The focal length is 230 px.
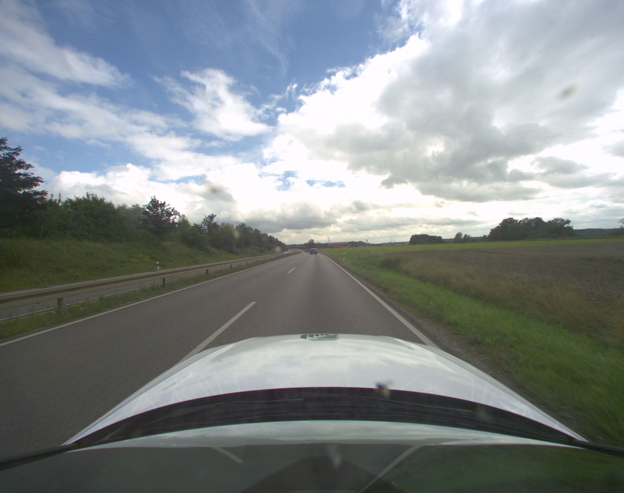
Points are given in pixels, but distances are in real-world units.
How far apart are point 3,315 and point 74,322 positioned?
11.6 ft

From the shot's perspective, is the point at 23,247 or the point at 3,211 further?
the point at 23,247

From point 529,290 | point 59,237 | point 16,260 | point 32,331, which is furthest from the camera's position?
point 59,237

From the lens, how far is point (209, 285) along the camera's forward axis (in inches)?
400

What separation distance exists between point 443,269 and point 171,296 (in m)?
11.1

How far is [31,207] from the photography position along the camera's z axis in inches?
649

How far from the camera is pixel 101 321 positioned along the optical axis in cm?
520

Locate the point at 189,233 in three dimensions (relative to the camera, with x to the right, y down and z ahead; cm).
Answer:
(-2443, -221, 4484)

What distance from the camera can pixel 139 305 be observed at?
6.78 meters

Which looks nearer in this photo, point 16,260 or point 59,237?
point 16,260

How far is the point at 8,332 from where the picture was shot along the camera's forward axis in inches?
179

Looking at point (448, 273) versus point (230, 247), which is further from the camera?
point (230, 247)

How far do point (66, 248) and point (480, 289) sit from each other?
1290 inches

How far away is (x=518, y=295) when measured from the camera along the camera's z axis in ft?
21.0

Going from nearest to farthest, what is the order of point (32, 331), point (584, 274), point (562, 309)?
point (32, 331), point (562, 309), point (584, 274)

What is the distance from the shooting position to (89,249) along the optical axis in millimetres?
24388

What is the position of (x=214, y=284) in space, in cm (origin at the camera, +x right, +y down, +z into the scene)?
(-452, 173, 1039)

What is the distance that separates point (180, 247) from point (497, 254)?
1768 inches

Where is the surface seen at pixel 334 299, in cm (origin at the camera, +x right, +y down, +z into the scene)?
(52, 156, 679)

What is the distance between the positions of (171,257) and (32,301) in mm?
33204

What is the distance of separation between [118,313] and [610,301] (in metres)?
11.6

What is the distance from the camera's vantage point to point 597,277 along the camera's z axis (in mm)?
7099

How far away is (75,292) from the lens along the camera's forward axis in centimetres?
605
